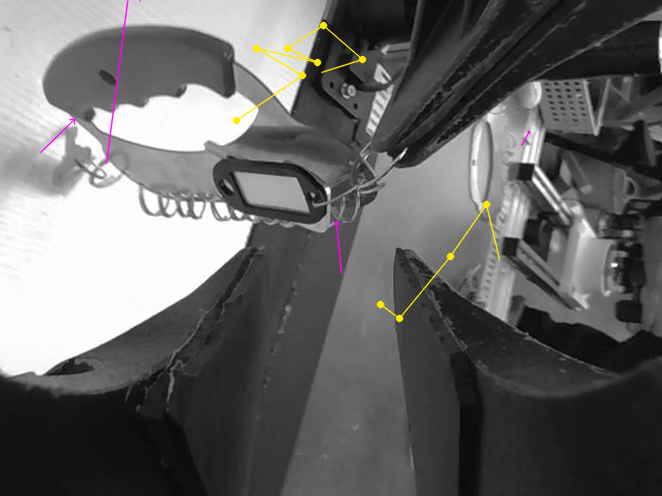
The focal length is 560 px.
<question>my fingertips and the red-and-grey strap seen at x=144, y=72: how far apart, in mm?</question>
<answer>I estimate 98 mm.</answer>
